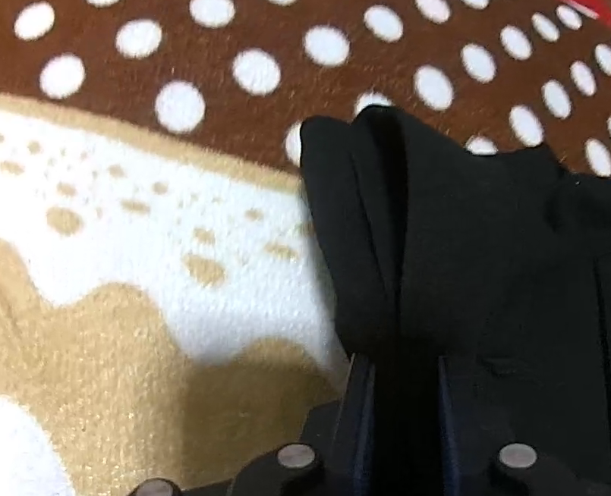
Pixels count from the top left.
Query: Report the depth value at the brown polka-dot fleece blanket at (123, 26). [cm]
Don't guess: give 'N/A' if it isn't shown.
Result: Roughly 21.4 centimeters.
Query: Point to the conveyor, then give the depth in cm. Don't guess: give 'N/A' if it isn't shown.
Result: N/A
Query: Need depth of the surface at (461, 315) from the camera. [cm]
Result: Roughly 13.6 centimeters from the viewpoint.
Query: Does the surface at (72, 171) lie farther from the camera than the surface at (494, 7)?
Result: no
